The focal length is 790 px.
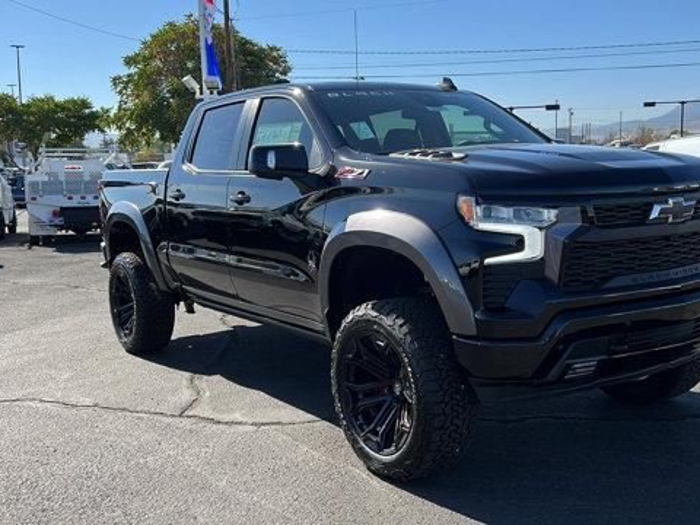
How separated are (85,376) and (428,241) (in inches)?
137

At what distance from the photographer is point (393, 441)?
3799 millimetres

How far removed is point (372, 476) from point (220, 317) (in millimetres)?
4427

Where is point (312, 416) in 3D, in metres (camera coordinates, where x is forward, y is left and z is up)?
(4.81, 0.23, -0.93)

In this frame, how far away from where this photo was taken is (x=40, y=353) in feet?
21.8

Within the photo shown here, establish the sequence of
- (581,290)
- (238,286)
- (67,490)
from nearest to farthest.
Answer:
1. (581,290)
2. (67,490)
3. (238,286)

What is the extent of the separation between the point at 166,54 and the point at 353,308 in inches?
1613

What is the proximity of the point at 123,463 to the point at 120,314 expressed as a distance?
272 centimetres

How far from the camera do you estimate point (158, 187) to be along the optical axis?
19.2 ft

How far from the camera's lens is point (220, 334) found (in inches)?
285

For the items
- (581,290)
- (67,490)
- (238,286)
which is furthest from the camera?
(238,286)

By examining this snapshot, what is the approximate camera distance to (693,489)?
3.58 meters

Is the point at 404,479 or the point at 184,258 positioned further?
the point at 184,258

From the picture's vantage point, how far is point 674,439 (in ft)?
13.8

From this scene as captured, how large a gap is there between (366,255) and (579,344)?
1.22 metres

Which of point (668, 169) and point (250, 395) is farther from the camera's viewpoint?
point (250, 395)

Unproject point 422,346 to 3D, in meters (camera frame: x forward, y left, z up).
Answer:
(3.48, -0.32, -0.37)

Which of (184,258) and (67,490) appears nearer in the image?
(67,490)

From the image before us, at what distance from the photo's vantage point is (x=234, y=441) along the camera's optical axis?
14.5 ft

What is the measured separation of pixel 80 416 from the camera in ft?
16.2

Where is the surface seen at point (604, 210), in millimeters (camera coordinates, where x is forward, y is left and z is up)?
(3346, -1081, 220)

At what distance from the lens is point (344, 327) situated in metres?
3.88

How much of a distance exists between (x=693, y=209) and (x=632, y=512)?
1.40 meters
